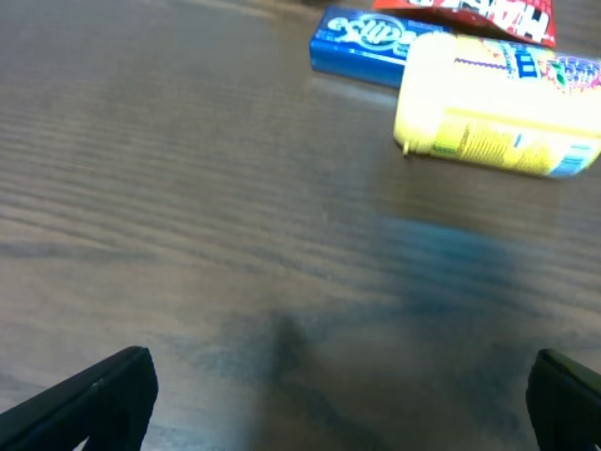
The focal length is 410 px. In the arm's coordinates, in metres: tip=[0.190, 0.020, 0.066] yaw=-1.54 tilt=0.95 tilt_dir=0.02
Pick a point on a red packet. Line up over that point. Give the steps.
Red packet: at (520, 18)
Where the gripper would land: (333, 402)
Gap right in the image ≈ 0.110 m
Gap up in the image ≈ 0.215 m
Image right, in the arm's axes = (cos(yaw), sin(yaw)) = (cos(-1.54), sin(-1.54)) = (0.031, -1.000)
Image up, in the arm's axes = (-sin(yaw), cos(yaw)) = (1.000, 0.031)
Move = gap right × image right + gap up × image up = 0.110 × (0.031, -1.000) + 0.215 × (1.000, 0.031) = (0.218, -0.103) m
New position = tip + move = (0.190, 0.020) + (0.218, -0.103) = (0.408, -0.083) m
Length of the move = √(0.218² + (-0.103)²) = 0.241 m
Lined up already (within 0.02 m)? 0.241 ≥ 0.02, so no
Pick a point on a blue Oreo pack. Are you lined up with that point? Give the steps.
Blue Oreo pack: at (362, 39)
Where the gripper would land: (333, 402)
Gap right in the image ≈ 0.014 m
Gap up in the image ≈ 0.188 m
Image right, in the arm's axes = (cos(yaw), sin(yaw)) = (cos(-1.54), sin(-1.54)) = (0.031, -1.000)
Image up, in the arm's axes = (-sin(yaw), cos(yaw)) = (1.000, 0.031)
Move = gap right × image right + gap up × image up = 0.014 × (0.031, -1.000) + 0.188 × (1.000, 0.031) = (0.188, -0.008) m
New position = tip + move = (0.190, 0.020) + (0.188, -0.008) = (0.378, 0.012) m
Length of the move = √(0.188² + (-0.008)²) = 0.188 m
Lined up (within 0.02 m)? 0.188 ≥ 0.02, so no
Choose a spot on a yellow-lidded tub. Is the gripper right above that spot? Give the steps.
Yellow-lidded tub: at (508, 104)
Where the gripper would land: (333, 402)
Gap right in the image ≈ 0.074 m
Gap up in the image ≈ 0.114 m
Image right, in the arm's axes = (cos(yaw), sin(yaw)) = (cos(-1.54), sin(-1.54)) = (0.031, -1.000)
Image up, in the arm's axes = (-sin(yaw), cos(yaw)) = (1.000, 0.031)
Move = gap right × image right + gap up × image up = 0.074 × (0.031, -1.000) + 0.114 × (1.000, 0.031) = (0.116, -0.070) m
New position = tip + move = (0.190, 0.020) + (0.116, -0.070) = (0.306, -0.050) m
Length of the move = √(0.116² + (-0.070)²) = 0.135 m
Lined up (within 0.02 m)? 0.135 ≥ 0.02, so no
